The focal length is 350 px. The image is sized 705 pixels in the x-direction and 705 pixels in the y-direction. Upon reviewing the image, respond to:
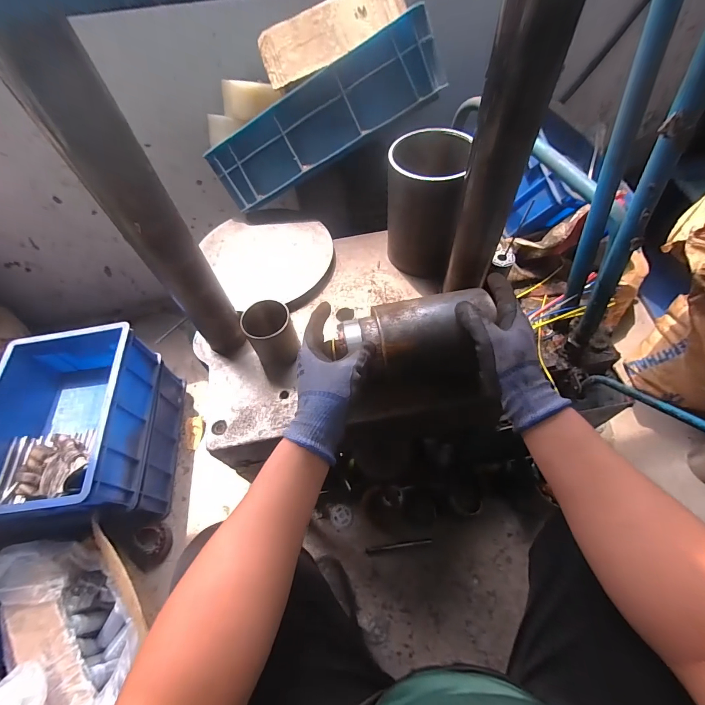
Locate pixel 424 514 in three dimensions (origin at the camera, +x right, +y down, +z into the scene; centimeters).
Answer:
(16.6, 37.4, 80.2)

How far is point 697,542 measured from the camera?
286 millimetres

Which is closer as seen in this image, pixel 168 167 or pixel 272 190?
pixel 272 190

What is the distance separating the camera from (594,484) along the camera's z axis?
1.111ft

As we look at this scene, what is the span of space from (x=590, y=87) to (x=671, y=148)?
0.75m

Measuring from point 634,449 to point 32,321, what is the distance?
1767 millimetres

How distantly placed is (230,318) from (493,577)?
761 mm

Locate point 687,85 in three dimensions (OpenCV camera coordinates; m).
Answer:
(0.321, -0.256, 0.332)

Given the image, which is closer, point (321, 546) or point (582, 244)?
point (582, 244)

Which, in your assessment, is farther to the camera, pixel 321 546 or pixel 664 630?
pixel 321 546

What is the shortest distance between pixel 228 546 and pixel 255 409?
0.711ft

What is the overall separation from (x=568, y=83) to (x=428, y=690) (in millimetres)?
1287

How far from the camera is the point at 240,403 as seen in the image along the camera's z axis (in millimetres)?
521

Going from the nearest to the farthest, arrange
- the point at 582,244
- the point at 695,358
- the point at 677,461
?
1. the point at 582,244
2. the point at 695,358
3. the point at 677,461

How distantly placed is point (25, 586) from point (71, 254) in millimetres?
861

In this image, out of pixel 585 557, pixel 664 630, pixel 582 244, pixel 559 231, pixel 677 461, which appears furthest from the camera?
pixel 677 461

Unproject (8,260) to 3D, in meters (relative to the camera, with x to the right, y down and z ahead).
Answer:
(-0.996, -0.265, 1.003)

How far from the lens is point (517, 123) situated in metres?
0.35

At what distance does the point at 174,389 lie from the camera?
102.0cm

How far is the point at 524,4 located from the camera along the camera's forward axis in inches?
11.00

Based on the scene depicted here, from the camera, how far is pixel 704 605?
26.9cm

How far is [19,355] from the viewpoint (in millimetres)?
826

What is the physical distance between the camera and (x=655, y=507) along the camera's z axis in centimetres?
30.1
